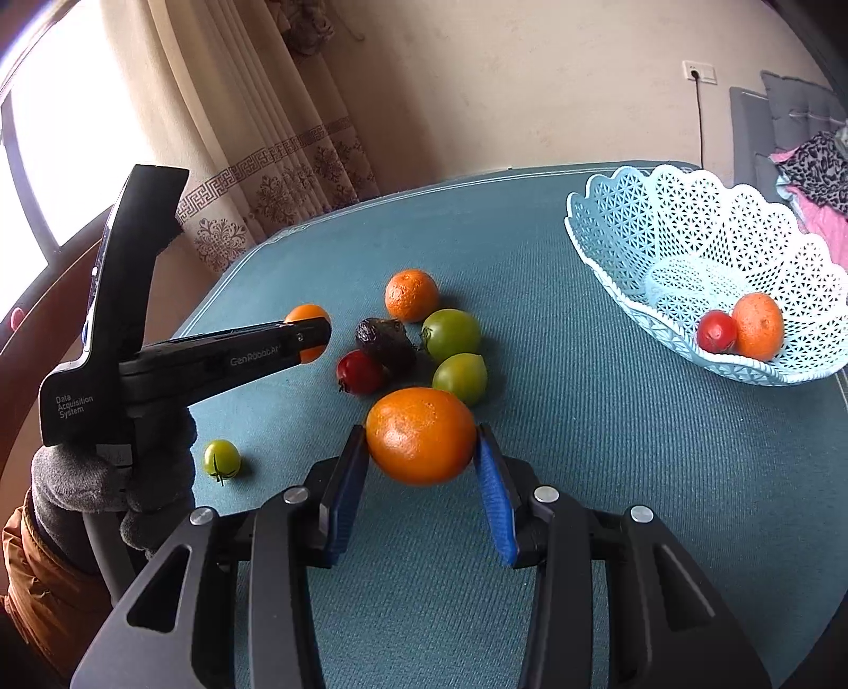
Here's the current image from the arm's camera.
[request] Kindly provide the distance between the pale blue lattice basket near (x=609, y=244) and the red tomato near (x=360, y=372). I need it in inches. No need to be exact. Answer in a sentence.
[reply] The estimated distance from the red tomato near (x=360, y=372) to the pale blue lattice basket near (x=609, y=244) is 7 in.
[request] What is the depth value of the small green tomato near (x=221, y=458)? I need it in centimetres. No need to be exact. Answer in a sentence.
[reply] The z-distance from the camera to the small green tomato near (x=221, y=458) is 18 cm.
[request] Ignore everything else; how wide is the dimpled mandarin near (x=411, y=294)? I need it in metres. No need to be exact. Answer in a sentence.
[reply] The dimpled mandarin near (x=411, y=294) is approximately 0.04 m in width.
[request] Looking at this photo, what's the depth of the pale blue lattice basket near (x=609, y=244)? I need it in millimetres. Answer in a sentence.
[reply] The pale blue lattice basket near (x=609, y=244) sits 191 mm from the camera.
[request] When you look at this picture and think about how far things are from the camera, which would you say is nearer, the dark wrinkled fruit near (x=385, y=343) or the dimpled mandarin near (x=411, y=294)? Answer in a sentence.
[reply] Of the two, the dark wrinkled fruit near (x=385, y=343) and the dimpled mandarin near (x=411, y=294), the one nearest the camera is the dark wrinkled fruit.
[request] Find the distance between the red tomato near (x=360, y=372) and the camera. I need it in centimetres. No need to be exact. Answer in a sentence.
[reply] From the viewpoint of this photo, the red tomato near (x=360, y=372) is 20 cm away.
